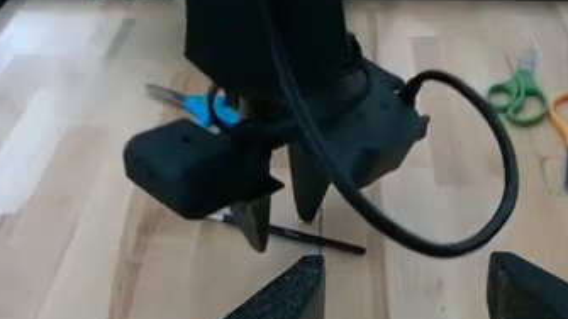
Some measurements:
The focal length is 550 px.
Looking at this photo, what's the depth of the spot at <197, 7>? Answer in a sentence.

It's 21.4 centimetres away.

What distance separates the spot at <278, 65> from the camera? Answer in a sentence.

The camera is 22.1 centimetres from the spot at <278, 65>.

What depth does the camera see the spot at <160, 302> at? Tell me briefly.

Close to 35.9 centimetres.

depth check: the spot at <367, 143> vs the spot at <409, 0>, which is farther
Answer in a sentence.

The spot at <409, 0> is further away.

